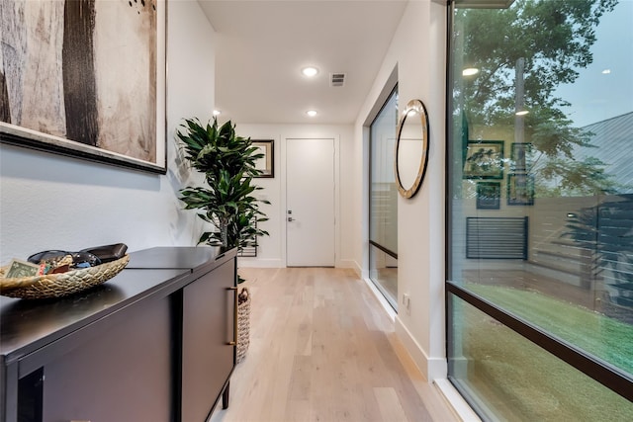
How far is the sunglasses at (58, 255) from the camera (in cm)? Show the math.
Opposite edges: (28, 257), (100, 261)
Physical size ≈ 19.6 cm
Apparent size = √((100 - 28)² + (261 - 257)²) = 72 px
Focal length ≈ 280 px
Distance from the camera = focal length × physical size / apparent size = 280 × 19.6 / 72 = 76.2 cm
